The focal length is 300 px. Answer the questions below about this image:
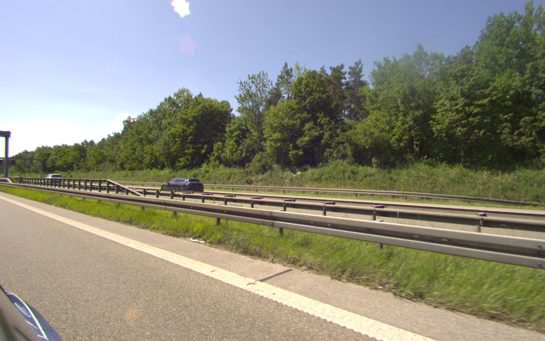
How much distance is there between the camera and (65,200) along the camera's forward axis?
1367 cm

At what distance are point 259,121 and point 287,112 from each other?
21.1 feet

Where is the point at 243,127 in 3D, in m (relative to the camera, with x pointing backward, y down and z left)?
(-48.70, -6.75, 4.74)

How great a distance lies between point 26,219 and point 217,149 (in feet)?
128

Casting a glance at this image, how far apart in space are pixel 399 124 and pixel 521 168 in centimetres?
1179

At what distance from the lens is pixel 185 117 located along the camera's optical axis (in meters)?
53.5

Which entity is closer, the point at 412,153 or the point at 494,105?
the point at 494,105

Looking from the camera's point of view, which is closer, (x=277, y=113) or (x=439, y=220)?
(x=439, y=220)

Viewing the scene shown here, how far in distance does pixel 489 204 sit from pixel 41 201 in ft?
85.9

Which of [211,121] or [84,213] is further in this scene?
[211,121]

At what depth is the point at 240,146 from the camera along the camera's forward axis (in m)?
45.9

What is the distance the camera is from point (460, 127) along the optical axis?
2602 cm

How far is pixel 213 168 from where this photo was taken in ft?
161

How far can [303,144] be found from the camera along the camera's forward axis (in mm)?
36528

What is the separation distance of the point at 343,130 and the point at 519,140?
20075 millimetres

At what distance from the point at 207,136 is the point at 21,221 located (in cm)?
4490

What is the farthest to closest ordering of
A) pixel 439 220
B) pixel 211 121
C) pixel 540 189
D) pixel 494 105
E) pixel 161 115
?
pixel 161 115
pixel 211 121
pixel 494 105
pixel 540 189
pixel 439 220

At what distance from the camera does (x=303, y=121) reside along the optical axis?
40842 millimetres

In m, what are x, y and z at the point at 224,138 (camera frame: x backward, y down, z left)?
(-50.54, -5.25, 8.12)

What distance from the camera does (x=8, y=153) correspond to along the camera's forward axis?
3755cm

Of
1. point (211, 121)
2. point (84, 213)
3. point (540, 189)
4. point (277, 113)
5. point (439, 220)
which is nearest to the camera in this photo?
point (439, 220)

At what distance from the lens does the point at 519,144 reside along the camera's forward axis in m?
22.6

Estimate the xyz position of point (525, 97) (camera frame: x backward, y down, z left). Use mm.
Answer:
(-24065, -5719, -20277)
